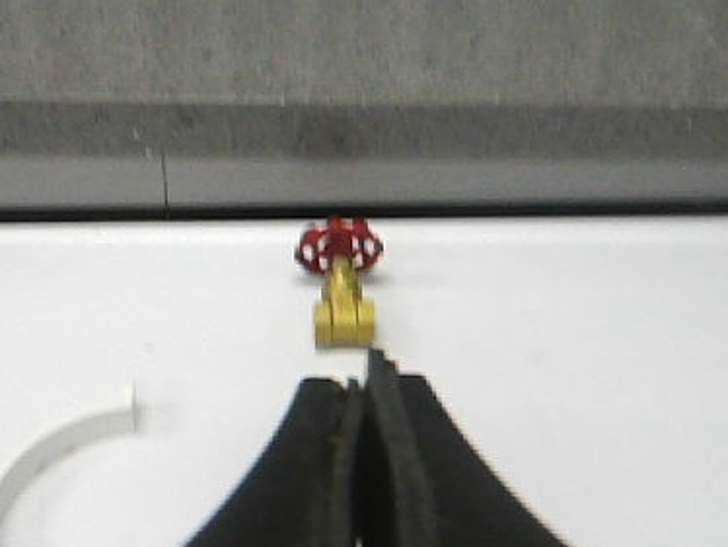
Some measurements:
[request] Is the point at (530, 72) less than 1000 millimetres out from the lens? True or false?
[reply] True
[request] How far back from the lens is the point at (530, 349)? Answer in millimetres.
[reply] 539 millimetres
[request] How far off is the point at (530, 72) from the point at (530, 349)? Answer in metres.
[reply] 0.179 metres
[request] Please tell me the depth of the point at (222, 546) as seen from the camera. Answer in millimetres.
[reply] 82 millimetres
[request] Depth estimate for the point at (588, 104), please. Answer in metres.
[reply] 0.572 metres
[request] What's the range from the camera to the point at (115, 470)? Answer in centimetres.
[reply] 46.4 centimetres
